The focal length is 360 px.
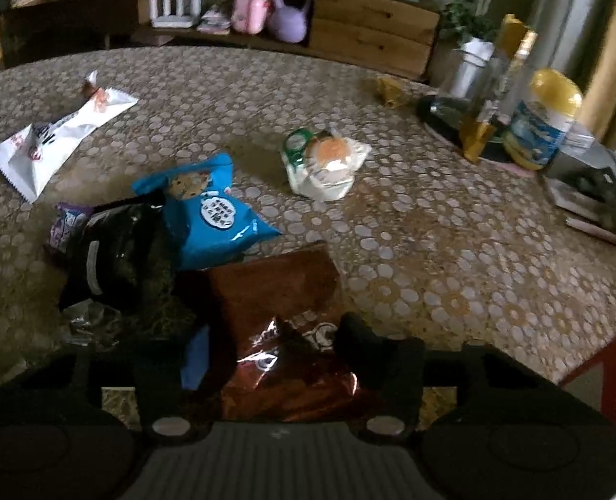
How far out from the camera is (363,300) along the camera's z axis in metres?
0.209

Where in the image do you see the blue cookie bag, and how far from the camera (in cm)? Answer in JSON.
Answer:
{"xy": [204, 210], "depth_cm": 19.3}

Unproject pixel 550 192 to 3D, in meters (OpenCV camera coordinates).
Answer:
(0.264, -0.058, 0.328)

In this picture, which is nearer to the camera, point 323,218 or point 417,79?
point 323,218

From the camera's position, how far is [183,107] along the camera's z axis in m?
0.323

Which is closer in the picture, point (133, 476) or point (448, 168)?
point (133, 476)

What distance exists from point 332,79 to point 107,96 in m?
0.266

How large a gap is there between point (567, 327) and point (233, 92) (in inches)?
14.83

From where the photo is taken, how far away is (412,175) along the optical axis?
30.0cm

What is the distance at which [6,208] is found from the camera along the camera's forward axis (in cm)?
20.7

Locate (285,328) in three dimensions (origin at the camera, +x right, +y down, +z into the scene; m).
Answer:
(-0.008, 0.028, 0.127)

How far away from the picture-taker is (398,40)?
125.5 cm

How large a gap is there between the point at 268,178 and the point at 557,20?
148.0cm

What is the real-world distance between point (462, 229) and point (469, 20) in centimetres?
134.9

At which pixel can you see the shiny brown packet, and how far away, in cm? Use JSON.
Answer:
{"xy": [282, 345], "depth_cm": 12.4}

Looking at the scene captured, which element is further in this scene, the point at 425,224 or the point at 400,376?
the point at 425,224

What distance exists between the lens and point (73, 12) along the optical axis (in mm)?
1346

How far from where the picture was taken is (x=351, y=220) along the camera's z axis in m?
0.251

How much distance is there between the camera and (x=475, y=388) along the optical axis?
0.068 m
